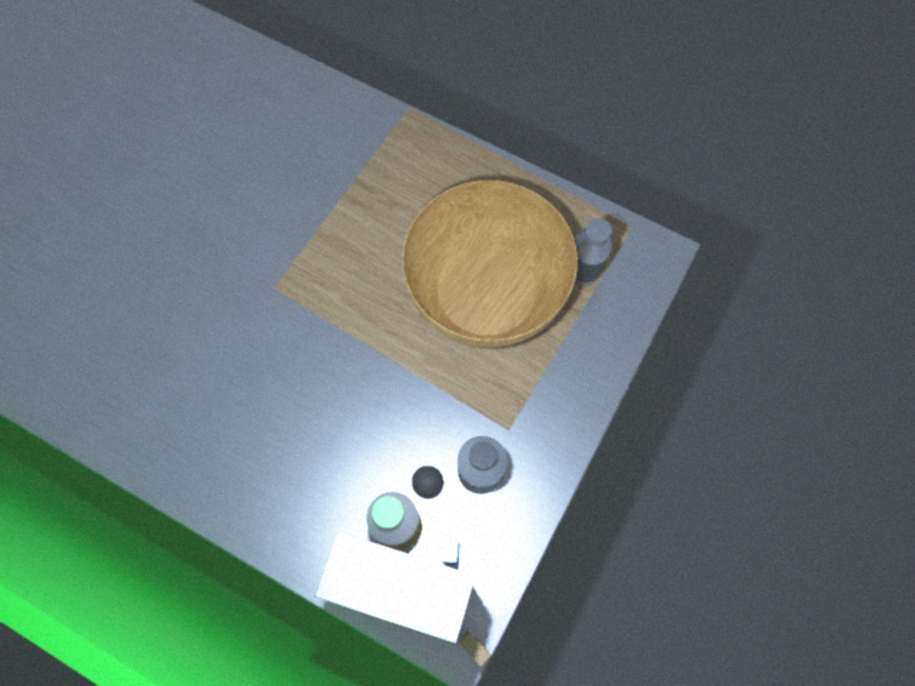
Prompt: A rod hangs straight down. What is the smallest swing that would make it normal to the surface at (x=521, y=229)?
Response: 59 deg

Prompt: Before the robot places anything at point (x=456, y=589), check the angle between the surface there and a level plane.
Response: 0 deg

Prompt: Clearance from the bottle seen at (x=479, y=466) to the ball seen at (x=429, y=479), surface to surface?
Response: 17 mm

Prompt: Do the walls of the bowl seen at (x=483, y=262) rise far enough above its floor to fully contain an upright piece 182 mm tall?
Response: no

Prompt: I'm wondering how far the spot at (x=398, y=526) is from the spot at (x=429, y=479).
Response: 128 mm

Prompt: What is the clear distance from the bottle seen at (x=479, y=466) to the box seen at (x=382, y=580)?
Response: 97 mm

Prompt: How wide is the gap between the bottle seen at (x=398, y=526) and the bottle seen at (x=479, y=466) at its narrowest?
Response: 61 mm

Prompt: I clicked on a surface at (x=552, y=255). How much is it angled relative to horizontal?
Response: 64 deg

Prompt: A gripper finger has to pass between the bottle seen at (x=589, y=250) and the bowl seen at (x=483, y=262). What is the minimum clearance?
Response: 5 mm

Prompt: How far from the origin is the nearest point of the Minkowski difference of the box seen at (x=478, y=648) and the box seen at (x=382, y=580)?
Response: 6 mm

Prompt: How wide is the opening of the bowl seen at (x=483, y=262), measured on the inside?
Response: 203 mm

